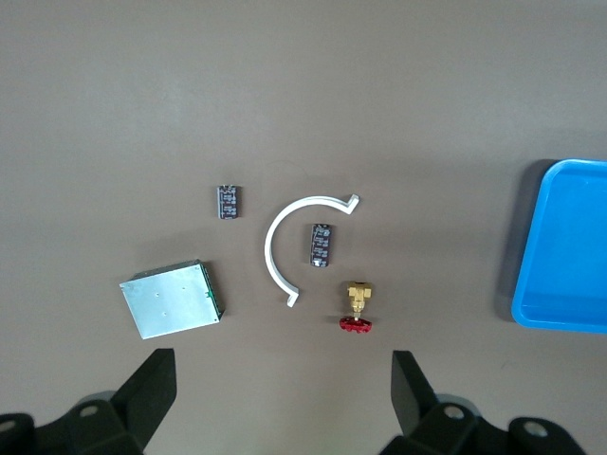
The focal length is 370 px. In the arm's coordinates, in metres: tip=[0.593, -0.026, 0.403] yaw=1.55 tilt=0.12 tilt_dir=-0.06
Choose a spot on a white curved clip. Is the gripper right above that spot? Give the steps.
White curved clip: at (346, 208)
Going straight down, the gripper lands at: (301, 216)
Gap right in the image ~ 0.067 m
Gap up in the image ~ 0.015 m
Image right, in the arm's axes = (cos(yaw), sin(yaw)) = (cos(1.55), sin(1.55)) = (0.021, 1.000)
Image up, in the arm's axes = (-sin(yaw), cos(yaw)) = (-1.000, 0.021)
Move = gap right * image right + gap up * image up = 0.067 * (0.021, 1.000) + 0.015 * (-1.000, 0.021) = (-0.014, 0.067) m
New position = tip + move = (0.593, -0.026) + (-0.014, 0.067) = (0.579, 0.041) m
Length of the move = sqrt((-0.014)**2 + 0.067**2) = 0.068 m
Lined up (within 0.02 m)? 0.068 >= 0.02, so no
